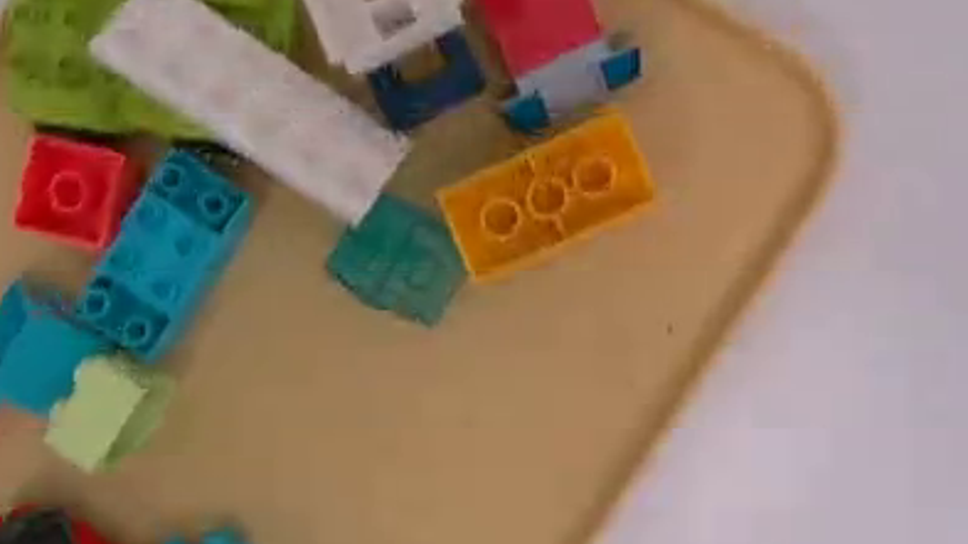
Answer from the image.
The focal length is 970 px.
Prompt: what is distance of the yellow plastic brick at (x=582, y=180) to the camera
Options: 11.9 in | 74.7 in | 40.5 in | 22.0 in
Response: 11.9 in

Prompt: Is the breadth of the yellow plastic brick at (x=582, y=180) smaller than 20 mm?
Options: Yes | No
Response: No

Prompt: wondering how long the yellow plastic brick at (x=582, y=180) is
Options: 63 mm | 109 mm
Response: 63 mm

